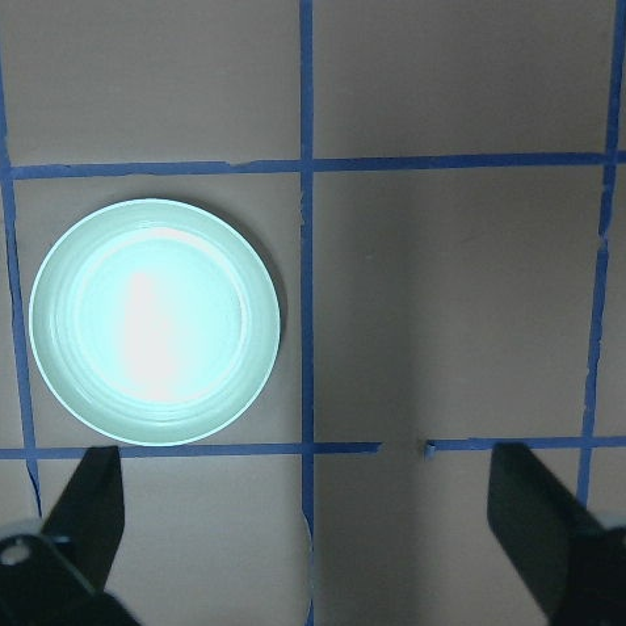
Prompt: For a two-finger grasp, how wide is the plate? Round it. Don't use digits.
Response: twenty centimetres

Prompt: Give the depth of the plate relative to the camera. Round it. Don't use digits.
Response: fifty centimetres

